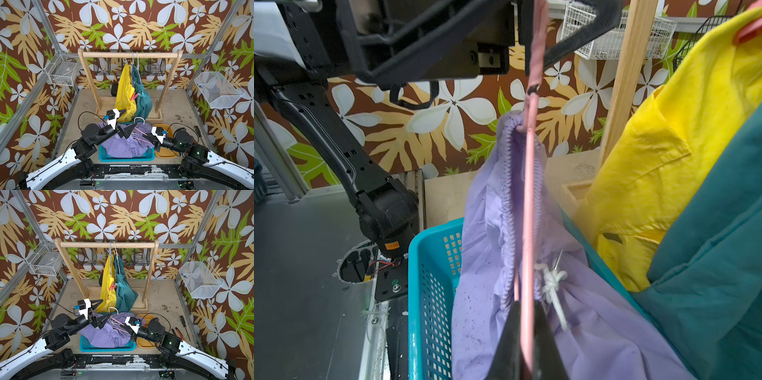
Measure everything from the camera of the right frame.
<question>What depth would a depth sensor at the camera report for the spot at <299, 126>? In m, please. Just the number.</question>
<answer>0.359</answer>
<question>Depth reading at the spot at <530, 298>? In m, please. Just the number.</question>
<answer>0.078</answer>
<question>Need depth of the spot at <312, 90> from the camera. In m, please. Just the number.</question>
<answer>0.367</answer>
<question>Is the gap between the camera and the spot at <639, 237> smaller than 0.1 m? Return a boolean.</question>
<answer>false</answer>
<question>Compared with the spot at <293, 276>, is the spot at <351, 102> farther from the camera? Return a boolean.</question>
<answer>true</answer>
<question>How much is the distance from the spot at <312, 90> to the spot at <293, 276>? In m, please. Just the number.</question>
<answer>0.312</answer>
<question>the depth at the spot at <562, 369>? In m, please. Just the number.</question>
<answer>0.060</answer>
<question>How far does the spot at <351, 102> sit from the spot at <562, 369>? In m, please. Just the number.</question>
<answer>0.690</answer>
